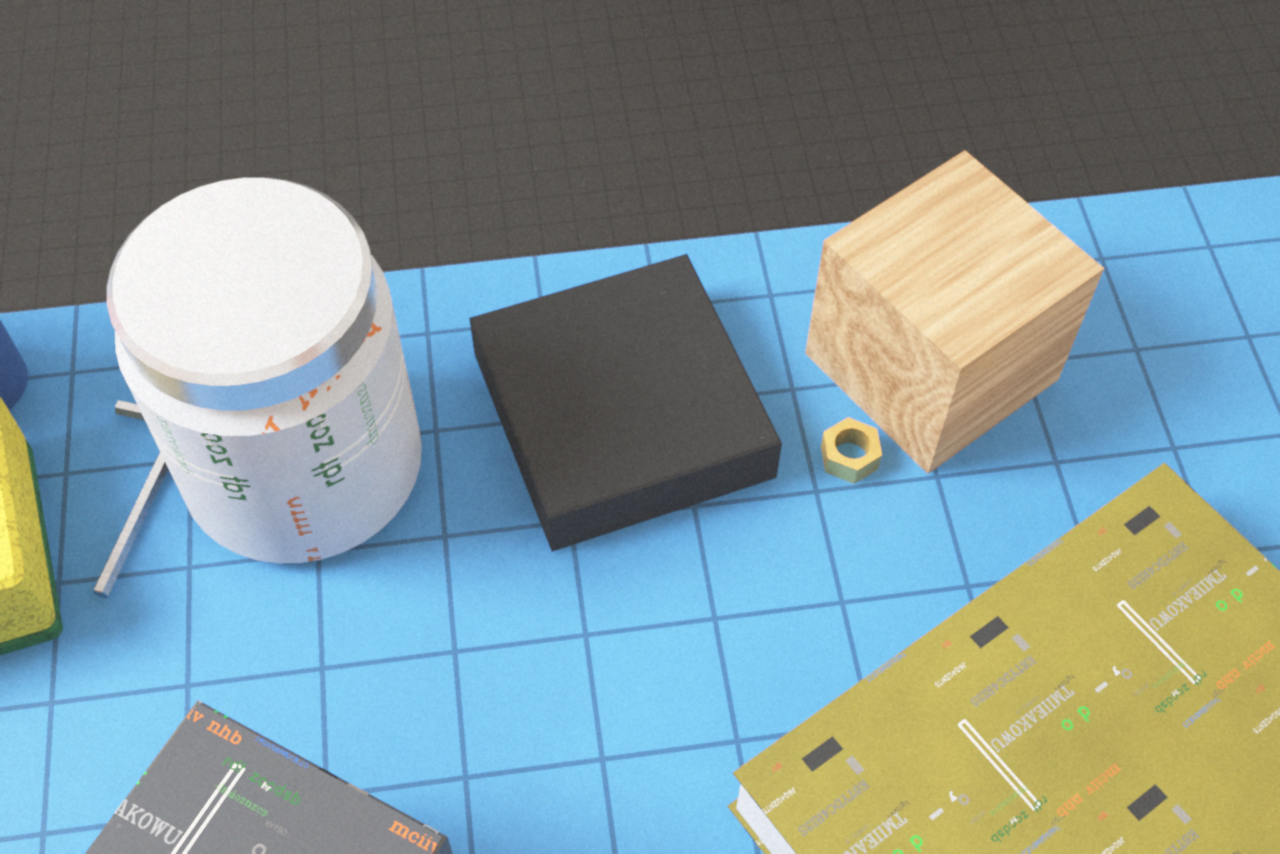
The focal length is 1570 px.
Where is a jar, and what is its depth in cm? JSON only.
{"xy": [268, 367], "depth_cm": 37.3}
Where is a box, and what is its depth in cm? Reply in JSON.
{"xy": [623, 401], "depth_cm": 45.6}
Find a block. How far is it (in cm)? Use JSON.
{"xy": [948, 308], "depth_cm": 43.1}
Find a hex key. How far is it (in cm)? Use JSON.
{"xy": [135, 513], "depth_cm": 45.4}
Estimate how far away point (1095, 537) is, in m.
0.43
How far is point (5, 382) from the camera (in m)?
0.47
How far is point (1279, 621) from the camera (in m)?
0.41
